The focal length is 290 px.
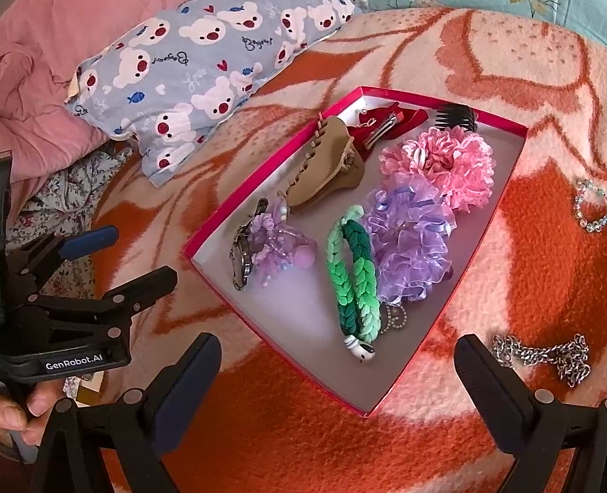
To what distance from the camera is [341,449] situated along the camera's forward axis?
146mm

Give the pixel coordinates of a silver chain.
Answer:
(544, 355)

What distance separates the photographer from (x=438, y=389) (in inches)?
5.86

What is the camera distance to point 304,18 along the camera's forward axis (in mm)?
420

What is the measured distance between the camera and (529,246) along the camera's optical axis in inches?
6.91

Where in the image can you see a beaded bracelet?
(593, 209)

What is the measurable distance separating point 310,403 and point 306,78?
469 mm

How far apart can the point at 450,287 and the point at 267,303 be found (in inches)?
5.34

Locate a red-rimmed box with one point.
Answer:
[423, 328]

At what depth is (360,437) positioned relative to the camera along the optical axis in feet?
0.488

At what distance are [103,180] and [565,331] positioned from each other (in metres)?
0.798

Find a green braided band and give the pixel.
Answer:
(353, 278)

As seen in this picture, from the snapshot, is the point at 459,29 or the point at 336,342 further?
the point at 459,29

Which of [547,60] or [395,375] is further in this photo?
[547,60]

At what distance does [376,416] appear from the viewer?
15.3cm

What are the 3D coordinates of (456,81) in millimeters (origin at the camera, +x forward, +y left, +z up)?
(297, -195, 223)

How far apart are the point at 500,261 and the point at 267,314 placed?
0.183m

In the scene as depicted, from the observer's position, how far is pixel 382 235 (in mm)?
176

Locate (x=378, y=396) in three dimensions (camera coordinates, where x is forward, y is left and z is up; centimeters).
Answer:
(15.1, -4.3, -9.0)

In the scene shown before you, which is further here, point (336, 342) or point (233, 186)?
point (233, 186)

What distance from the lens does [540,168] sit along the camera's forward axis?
20.4 cm

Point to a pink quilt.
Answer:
(39, 72)
